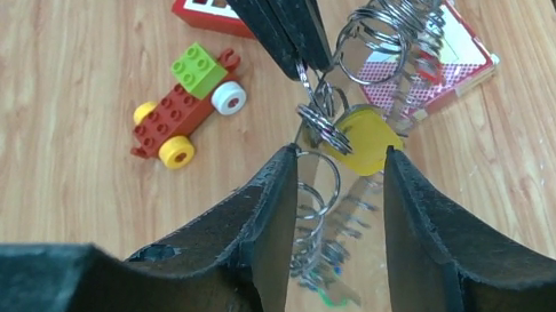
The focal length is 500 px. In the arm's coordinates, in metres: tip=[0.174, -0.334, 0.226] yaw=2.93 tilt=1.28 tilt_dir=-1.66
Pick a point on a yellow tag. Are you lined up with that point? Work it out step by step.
Yellow tag: at (365, 127)
Spot straight below the gripper: (347, 162)
Error right in the image ≈ 0.006 m
Error up in the image ≈ 0.011 m
Image right, in the arm's axes = (cos(yaw), sin(yaw)) = (cos(2.93), sin(2.93)) = (-0.978, 0.210)
Image up, in the arm's axes = (-sin(yaw), cos(yaw)) = (-0.210, -0.978)
Move = error right × image right + error up × image up = 0.006 × (-0.978, 0.210) + 0.011 × (-0.210, -0.978) = (-0.008, -0.009) m
Target = tip + move = (0.174, -0.334) + (-0.008, -0.009) = (0.166, -0.343) m
Distance to move = √((-0.008)² + (-0.009)²) = 0.012 m
Lined up (within 0.02 m)? 0.012 < 0.02, so yes
